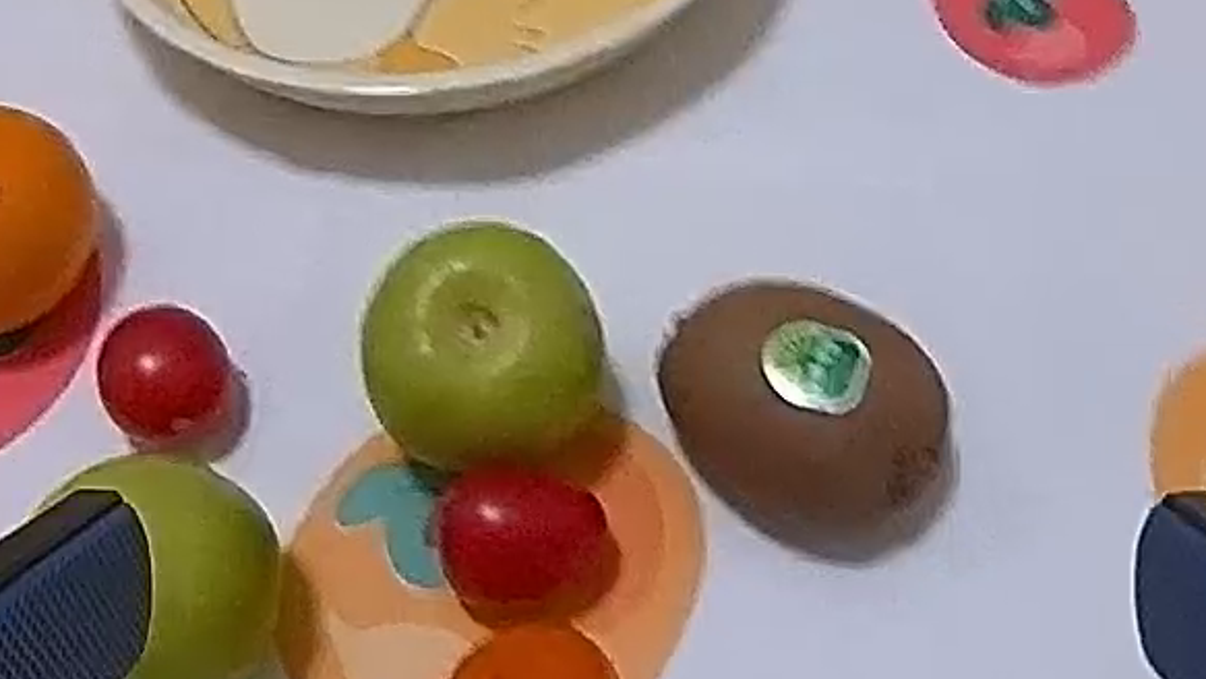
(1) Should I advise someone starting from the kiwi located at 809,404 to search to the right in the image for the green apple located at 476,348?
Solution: no
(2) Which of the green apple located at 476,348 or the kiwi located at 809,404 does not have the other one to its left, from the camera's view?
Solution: the green apple
